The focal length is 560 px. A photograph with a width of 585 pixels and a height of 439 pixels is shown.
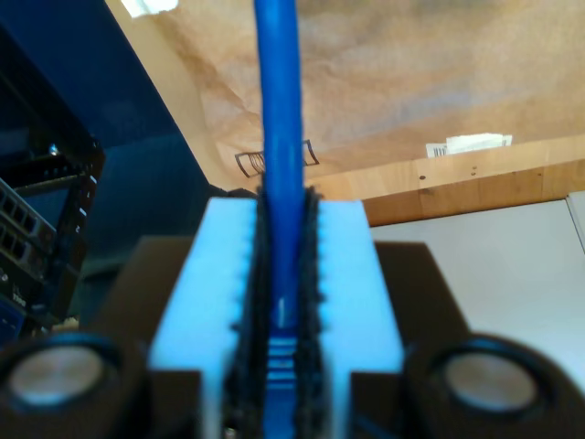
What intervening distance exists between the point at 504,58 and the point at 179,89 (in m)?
0.28

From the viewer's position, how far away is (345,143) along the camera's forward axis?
543mm

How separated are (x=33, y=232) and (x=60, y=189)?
0.359ft

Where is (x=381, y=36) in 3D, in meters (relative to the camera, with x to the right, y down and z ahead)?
(0.068, -0.149, 0.459)

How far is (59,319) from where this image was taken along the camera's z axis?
481mm

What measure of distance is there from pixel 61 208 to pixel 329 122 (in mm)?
289

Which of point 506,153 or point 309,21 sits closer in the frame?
point 309,21

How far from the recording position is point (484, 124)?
518 mm

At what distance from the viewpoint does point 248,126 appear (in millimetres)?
511

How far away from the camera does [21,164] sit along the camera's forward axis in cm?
62.0

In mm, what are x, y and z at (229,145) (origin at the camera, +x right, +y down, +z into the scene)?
(-66, -68, 531)

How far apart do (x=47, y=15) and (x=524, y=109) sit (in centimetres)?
43.3

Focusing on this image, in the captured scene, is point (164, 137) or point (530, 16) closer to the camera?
point (530, 16)

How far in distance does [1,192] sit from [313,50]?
0.28m

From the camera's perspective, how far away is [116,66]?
536mm

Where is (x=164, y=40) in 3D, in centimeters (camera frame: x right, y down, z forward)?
(-11.5, -15.1, 47.8)

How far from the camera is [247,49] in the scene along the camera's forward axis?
0.47m

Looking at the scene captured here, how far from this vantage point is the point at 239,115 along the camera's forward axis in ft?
1.66

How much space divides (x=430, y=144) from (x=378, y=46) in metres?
0.12

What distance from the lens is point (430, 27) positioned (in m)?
0.45
